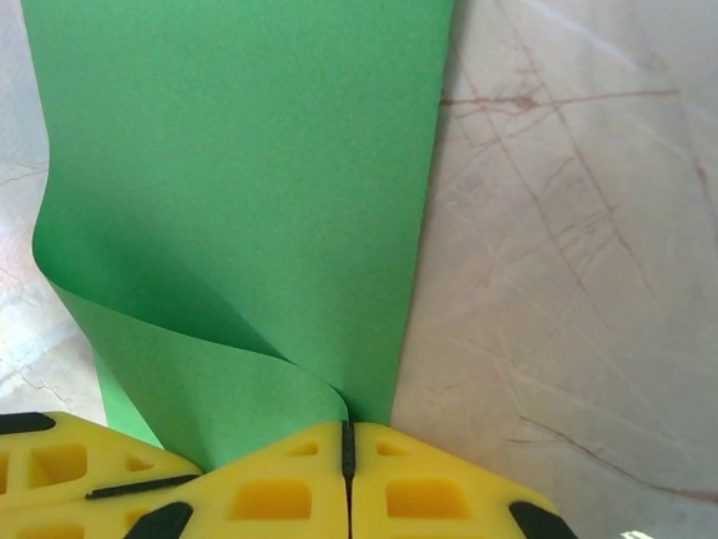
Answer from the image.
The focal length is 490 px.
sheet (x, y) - (249, 176)
